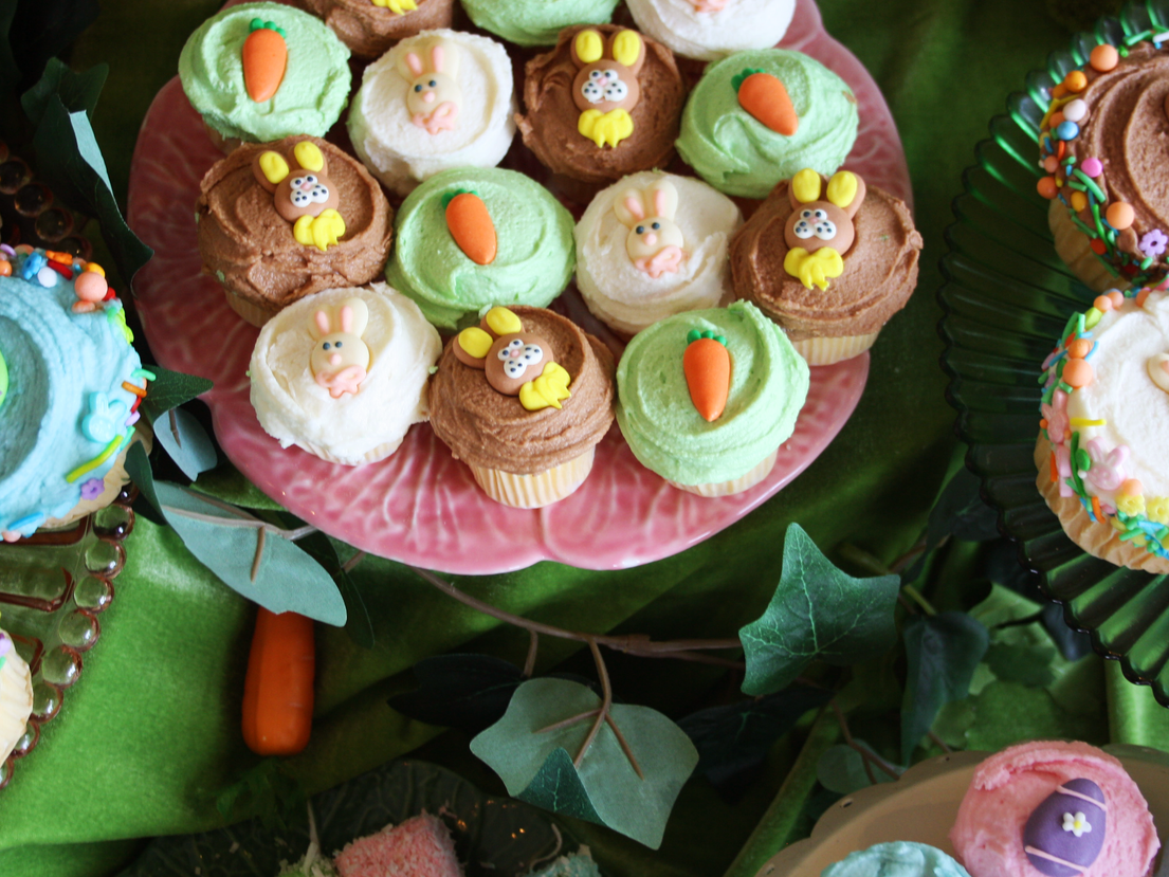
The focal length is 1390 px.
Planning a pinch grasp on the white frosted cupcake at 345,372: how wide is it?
45 mm

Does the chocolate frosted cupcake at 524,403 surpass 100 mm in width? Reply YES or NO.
NO

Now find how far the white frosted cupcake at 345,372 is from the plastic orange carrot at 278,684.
123 mm

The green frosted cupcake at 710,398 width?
47 mm

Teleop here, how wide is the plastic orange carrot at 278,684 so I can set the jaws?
20 mm

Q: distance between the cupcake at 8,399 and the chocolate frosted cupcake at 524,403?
122 mm

